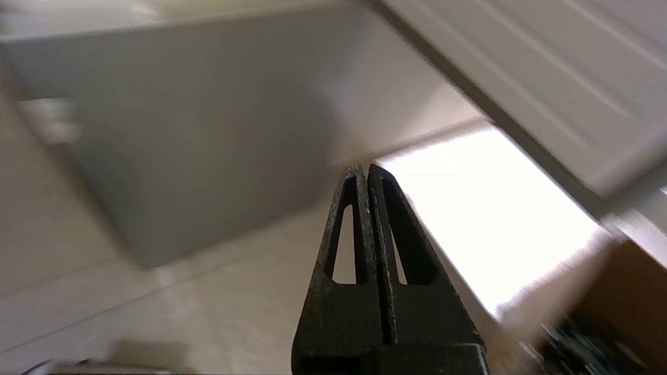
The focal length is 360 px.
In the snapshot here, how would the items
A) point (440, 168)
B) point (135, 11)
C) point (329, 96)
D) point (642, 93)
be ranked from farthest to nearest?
1. point (440, 168)
2. point (329, 96)
3. point (135, 11)
4. point (642, 93)

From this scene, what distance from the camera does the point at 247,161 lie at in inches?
35.07

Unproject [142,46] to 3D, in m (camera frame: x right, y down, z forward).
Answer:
(-0.292, -0.216, 0.546)

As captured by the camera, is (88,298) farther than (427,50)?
Yes

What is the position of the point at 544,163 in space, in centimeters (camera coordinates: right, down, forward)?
(26.9, -3.0, 45.2)

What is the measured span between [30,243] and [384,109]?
3.368ft

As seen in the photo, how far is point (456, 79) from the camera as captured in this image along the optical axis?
0.527 m

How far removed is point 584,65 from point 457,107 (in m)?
1.028

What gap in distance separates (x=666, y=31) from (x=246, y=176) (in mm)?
818

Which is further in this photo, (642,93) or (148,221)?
(148,221)

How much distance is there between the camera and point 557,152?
43.3 centimetres

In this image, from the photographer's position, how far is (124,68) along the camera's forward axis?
55.9 cm

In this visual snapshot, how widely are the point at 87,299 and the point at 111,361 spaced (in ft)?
0.640

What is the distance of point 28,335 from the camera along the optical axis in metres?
0.949

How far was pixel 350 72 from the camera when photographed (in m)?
0.824

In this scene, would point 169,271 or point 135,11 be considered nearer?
point 135,11

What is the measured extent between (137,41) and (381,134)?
0.874 meters

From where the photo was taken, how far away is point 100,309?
3.313 ft

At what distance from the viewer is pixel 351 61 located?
0.800 m

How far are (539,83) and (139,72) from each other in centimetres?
58.4

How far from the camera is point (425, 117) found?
4.353ft

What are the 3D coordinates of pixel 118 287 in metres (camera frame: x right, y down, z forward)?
(-0.630, 0.293, 1.046)

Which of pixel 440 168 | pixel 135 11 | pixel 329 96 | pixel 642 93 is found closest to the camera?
pixel 642 93
